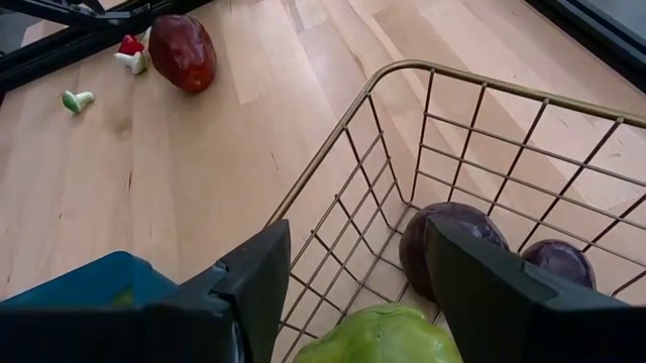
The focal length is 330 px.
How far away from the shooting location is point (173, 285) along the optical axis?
0.278 m

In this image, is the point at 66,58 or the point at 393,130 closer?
the point at 393,130

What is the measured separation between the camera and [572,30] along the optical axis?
306 mm

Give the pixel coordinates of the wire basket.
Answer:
(444,112)

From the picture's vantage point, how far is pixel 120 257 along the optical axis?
0.243 meters

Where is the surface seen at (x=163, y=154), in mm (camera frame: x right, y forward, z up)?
(-179, 365, 30)

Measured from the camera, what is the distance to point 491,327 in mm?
70

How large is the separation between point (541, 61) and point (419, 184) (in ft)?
0.562

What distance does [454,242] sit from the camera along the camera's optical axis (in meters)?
0.086

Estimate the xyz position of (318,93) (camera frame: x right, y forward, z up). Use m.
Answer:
(-0.004, 0.353, 0.095)

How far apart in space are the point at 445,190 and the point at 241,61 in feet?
0.966

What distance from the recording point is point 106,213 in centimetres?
34.5

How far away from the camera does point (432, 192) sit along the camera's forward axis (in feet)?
0.887

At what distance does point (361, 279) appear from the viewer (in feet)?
0.822

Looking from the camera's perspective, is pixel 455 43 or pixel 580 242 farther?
pixel 455 43

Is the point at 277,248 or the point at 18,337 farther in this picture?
the point at 277,248

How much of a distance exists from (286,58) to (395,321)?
12.60 inches

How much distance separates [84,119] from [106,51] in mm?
139
